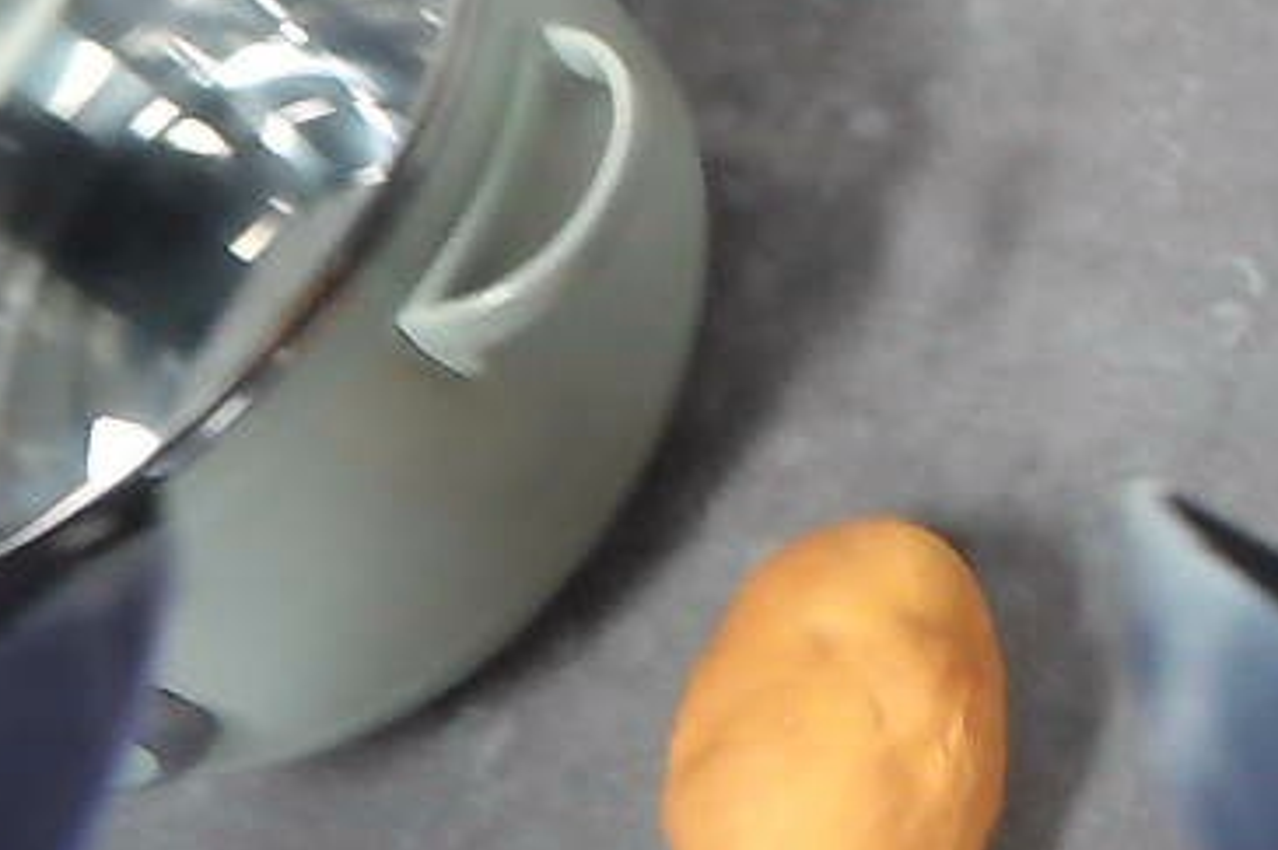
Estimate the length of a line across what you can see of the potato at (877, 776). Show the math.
True size: about 6.5 cm
Edge pixels: (672, 725), (1001, 807)
Size in the image = sqrt((1001 - 672)^2 + (807 - 725)^2) = 339 px
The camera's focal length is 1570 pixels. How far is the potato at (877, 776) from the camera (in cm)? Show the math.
Distance = focal length * true size / size in the image = 1570 * 6.5 / 339 = 30.1 cm
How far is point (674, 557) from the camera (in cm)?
39.1
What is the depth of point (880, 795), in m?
0.290
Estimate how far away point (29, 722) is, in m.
0.104
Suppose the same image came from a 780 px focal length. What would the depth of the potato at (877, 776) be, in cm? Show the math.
Distance = focal length * true size / size in the image = 780 * 6.5 / 339 = 15.0 cm
